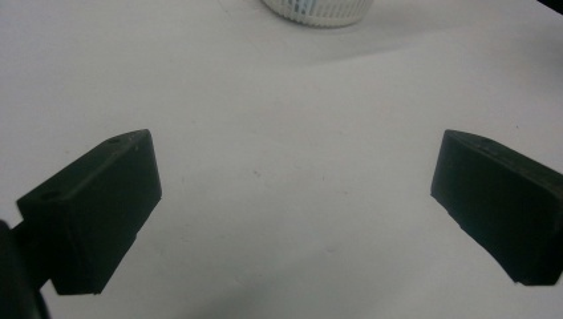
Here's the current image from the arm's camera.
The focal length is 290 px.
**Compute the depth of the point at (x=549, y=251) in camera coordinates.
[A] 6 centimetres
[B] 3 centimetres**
[A]

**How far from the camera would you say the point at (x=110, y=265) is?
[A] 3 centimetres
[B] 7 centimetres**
[B]

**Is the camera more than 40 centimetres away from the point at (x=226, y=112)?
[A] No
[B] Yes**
[A]

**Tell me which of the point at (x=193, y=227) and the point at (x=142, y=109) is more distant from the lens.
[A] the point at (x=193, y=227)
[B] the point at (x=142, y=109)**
[B]

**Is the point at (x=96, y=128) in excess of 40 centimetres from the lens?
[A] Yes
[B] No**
[B]

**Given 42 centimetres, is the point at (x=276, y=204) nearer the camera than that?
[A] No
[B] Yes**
[B]

